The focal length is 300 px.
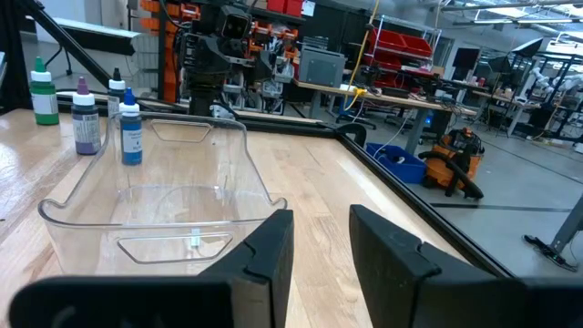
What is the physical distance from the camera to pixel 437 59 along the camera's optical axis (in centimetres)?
485.8

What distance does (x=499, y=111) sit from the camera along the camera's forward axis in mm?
4864

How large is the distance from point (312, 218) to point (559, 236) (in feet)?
8.016

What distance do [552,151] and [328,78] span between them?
4492 mm

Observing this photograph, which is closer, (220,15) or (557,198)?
(220,15)

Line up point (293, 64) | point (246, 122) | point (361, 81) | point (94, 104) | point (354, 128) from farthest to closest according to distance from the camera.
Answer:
point (361, 81)
point (293, 64)
point (354, 128)
point (246, 122)
point (94, 104)

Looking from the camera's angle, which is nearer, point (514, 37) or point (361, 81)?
point (361, 81)

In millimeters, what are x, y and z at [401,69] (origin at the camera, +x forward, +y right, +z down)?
(3658, 1357, -1192)

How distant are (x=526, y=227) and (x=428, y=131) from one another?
1.658m

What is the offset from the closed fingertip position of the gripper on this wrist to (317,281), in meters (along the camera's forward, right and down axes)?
(0.202, 0.016, 0.104)

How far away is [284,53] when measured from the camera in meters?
2.254

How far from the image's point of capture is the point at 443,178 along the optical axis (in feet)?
8.915

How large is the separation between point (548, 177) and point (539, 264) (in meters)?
2.424

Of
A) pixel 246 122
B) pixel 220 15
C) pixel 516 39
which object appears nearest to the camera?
pixel 220 15

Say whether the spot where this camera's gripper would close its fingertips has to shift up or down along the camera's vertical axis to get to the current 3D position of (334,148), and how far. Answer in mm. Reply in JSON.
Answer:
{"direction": "up", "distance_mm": 58}

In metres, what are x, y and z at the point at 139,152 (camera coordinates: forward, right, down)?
(0.468, -0.244, -0.020)

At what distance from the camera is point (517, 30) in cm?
457.4

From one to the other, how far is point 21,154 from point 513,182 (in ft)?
13.282

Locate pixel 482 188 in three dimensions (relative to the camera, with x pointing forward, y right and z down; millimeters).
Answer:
(2953, 1920, 232)

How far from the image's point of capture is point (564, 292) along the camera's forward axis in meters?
0.035

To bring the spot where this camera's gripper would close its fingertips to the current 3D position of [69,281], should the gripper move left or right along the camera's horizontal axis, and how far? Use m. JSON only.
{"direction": "left", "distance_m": 0.037}

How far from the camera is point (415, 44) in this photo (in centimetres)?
411.8

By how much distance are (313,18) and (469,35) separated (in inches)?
103.65

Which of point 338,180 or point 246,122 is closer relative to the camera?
point 338,180

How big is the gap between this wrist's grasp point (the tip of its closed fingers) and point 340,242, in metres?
0.285

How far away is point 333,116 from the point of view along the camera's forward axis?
4.336 metres

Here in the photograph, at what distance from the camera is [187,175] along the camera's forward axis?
47.0 cm
